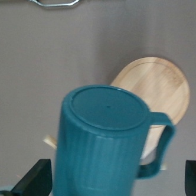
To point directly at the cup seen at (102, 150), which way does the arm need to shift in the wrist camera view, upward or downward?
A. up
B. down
A. up
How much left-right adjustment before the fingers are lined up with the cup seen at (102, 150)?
left 11 millimeters
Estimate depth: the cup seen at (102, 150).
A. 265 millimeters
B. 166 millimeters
B. 166 millimeters
